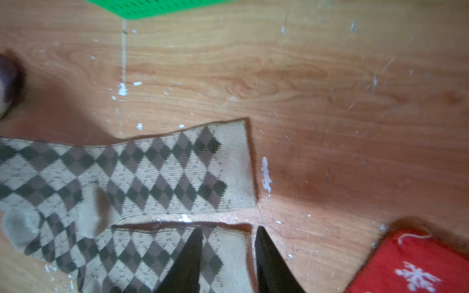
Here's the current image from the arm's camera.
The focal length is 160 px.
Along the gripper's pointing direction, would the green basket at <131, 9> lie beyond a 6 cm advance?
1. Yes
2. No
1
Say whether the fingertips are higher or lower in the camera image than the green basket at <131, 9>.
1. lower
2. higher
1
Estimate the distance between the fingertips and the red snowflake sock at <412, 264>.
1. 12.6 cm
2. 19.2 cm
1
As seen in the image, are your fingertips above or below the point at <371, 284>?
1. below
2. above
2
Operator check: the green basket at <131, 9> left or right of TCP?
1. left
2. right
1
